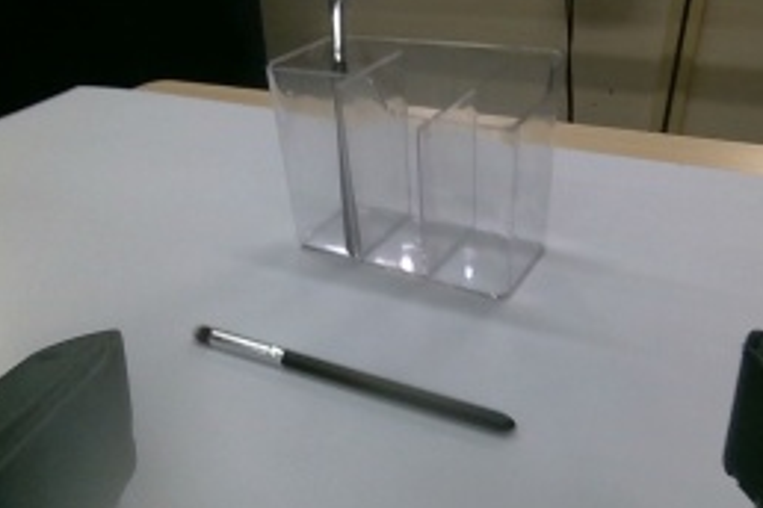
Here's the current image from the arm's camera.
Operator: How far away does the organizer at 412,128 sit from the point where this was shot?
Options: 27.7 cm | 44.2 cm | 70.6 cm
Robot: 27.7 cm
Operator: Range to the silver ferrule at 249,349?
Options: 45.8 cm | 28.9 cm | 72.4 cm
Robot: 28.9 cm
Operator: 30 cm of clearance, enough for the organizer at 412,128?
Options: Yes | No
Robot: Yes
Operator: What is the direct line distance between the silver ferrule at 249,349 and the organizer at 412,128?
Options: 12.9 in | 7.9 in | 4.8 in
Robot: 4.8 in
